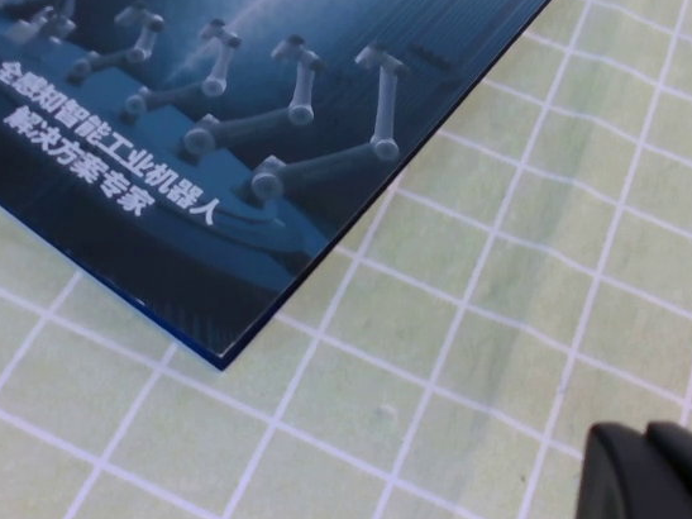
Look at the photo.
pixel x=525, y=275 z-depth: 32.8cm
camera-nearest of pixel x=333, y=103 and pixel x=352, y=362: pixel x=352, y=362
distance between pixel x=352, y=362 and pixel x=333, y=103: 12.5cm
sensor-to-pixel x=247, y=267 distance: 30.9cm
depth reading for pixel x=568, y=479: 28.8cm
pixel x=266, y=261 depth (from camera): 31.1cm
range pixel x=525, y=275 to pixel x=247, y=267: 11.8cm
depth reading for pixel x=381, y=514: 27.3cm
